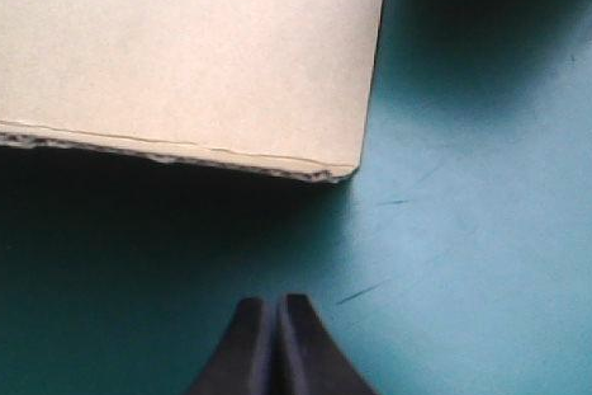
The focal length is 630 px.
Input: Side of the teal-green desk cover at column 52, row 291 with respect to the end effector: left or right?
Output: left
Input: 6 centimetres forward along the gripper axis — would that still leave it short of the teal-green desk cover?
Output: yep
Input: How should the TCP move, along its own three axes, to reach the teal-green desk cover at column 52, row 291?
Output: left by 7.5 centimetres, down by 4.2 centimetres, forward by 8.9 centimetres
